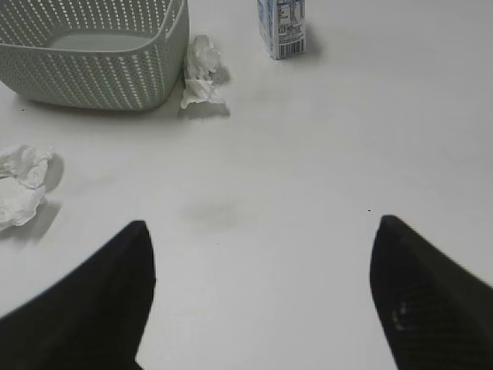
### how far ahead along the gripper direction is the tissue at <202, 63>
Answer in centimetres. Roughly is fine.
37 centimeters.

### Do you need to move left to be aligned with the tissue at <202, 63>? Yes or no?
Yes.

